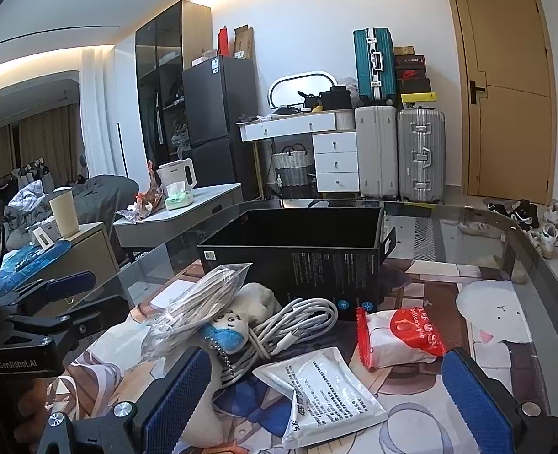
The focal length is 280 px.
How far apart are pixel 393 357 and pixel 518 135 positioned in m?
2.579

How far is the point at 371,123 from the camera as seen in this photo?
1.849 metres

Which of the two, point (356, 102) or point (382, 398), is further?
point (356, 102)

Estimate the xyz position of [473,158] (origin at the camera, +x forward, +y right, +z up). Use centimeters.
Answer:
(193.8, 161.2, 66.6)

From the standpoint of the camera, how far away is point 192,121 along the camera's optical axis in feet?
8.291

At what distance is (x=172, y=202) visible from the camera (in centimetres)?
129.5

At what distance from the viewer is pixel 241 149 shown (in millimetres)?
2499

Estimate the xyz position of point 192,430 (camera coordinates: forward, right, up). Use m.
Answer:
(0.131, -0.059, -0.117)

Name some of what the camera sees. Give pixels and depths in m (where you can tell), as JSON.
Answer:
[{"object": "open black box", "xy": [295, 248], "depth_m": 0.227}, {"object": "white printed pouch", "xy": [327, 395], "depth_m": 0.155}, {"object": "white cable coil", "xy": [295, 326]}, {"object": "blue mask", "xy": [241, 321], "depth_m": 0.191}, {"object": "red-and-white packet", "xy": [401, 335], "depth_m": 0.174}]

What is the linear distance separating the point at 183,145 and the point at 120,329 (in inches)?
109.11

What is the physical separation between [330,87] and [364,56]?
381mm

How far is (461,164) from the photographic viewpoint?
2.014 m

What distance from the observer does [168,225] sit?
46.25 inches

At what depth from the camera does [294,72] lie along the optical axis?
93.05 inches

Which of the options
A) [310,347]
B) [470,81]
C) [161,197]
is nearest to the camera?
[310,347]

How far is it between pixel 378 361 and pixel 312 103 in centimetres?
224.6

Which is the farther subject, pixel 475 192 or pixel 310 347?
pixel 475 192

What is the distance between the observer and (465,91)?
5.827 feet
